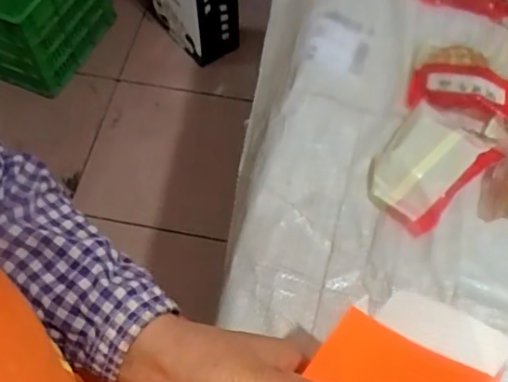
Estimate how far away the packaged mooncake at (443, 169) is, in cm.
53.5
